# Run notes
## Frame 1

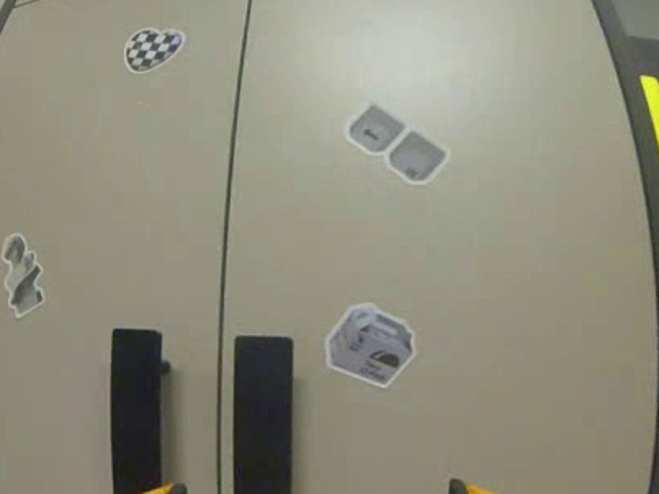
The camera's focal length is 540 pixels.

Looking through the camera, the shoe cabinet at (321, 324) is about 11.3in away.
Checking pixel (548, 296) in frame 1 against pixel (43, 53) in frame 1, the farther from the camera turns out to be pixel (43, 53) in frame 1.
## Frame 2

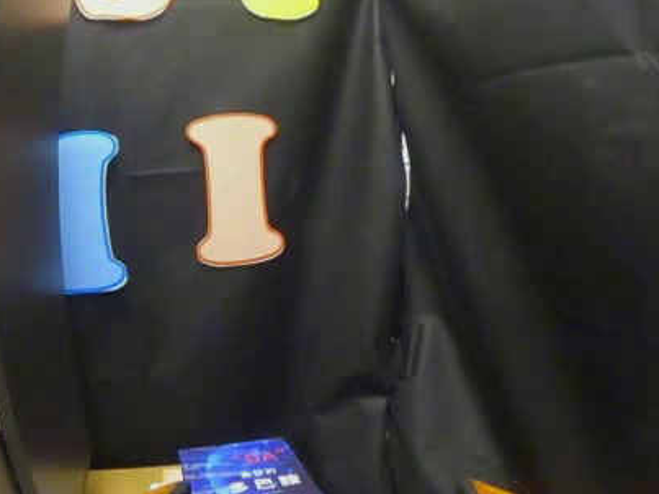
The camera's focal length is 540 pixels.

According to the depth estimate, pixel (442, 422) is 38.3in from the camera.
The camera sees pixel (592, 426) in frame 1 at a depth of 9.8in.
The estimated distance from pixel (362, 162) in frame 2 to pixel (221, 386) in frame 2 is 23.5in.
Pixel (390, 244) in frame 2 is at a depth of 42.8in.
